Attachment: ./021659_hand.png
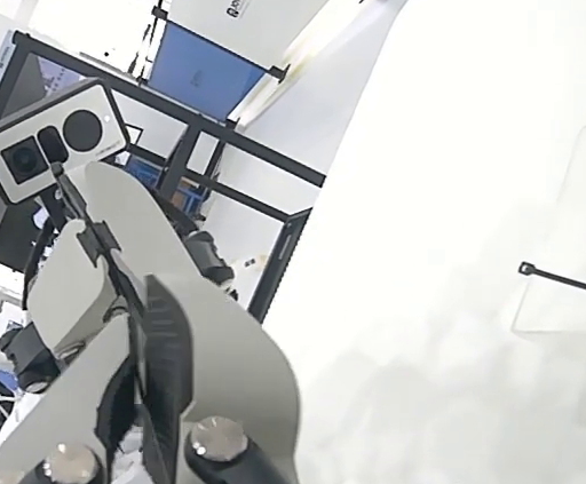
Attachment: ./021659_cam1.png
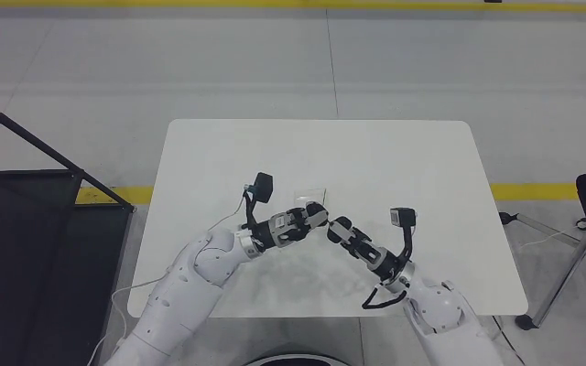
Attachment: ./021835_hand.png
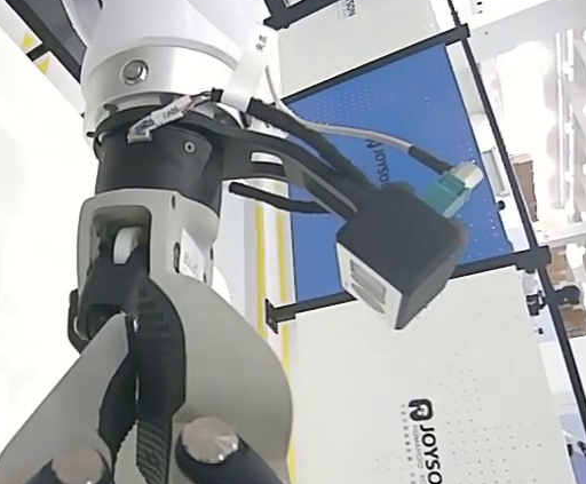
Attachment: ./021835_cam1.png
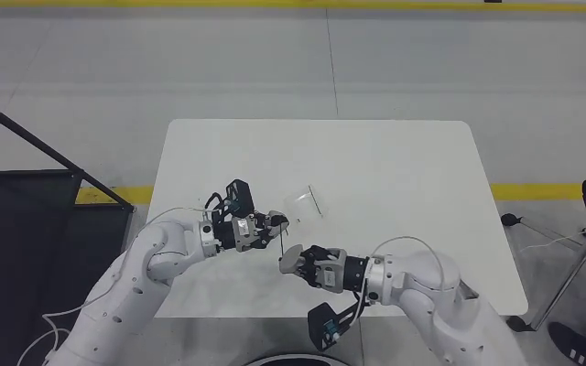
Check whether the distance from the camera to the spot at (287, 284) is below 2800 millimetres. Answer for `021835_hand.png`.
Yes.
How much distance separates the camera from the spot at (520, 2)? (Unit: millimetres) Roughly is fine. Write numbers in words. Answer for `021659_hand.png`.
Four hundred forty-five millimetres.
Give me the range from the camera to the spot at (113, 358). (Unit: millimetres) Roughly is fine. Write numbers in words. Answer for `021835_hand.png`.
One hundred three millimetres.
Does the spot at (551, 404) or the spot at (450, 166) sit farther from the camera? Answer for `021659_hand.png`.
The spot at (450, 166).
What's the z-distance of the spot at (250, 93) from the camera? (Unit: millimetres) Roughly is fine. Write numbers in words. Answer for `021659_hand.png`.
Three thousand one hundred thirty-six millimetres.
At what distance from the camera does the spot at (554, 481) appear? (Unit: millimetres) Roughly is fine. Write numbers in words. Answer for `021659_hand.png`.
Two hundred fifty-three millimetres.
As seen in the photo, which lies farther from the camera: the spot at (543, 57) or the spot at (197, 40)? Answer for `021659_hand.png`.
The spot at (197, 40).
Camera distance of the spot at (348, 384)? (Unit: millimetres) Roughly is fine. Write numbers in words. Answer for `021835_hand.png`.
One thousand seven hundred eighty-five millimetres.
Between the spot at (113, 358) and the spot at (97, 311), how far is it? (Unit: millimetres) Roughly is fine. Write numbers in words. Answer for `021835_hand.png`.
Ninety-seven millimetres.
